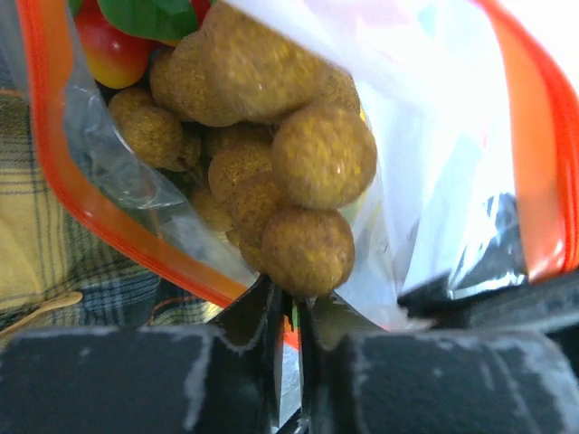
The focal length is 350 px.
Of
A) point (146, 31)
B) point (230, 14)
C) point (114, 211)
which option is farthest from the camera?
point (114, 211)

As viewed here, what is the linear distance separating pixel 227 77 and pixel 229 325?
6.1 centimetres

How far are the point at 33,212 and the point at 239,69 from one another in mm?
90

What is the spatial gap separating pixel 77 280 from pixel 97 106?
66mm

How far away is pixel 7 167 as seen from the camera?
113mm

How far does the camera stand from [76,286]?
0.132m

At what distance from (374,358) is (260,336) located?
43mm

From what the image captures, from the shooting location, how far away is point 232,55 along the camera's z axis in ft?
0.288

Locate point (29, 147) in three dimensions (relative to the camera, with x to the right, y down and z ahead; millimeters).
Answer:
(-90, -23, 118)

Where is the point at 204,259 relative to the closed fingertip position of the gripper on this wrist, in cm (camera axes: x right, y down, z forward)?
(-3.9, 0.1, 1.4)

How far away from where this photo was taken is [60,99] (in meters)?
0.119

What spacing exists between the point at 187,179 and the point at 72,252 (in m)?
0.053

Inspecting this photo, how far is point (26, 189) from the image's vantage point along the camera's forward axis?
0.119m

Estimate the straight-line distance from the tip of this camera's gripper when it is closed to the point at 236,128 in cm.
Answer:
5.8

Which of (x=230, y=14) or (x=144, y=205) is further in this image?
(x=144, y=205)

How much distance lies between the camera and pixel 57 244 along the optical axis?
12.8 cm

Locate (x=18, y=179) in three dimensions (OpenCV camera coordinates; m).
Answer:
(-0.092, -0.012, 0.116)

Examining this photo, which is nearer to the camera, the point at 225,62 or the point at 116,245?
the point at 225,62

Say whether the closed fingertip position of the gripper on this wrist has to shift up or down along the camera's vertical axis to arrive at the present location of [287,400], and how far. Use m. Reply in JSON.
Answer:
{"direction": "down", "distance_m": 0.148}

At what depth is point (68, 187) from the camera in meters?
0.125

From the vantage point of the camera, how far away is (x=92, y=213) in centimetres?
13.1

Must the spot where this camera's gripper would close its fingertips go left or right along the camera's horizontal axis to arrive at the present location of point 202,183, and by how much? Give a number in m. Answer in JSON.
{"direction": "left", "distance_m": 0.038}

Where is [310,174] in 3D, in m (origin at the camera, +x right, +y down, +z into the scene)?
(0.004, -0.010, 0.087)

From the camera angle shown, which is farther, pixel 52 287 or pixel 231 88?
pixel 52 287

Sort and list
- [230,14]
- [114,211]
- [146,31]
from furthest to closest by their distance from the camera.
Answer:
[114,211]
[146,31]
[230,14]

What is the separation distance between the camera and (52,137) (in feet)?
0.393
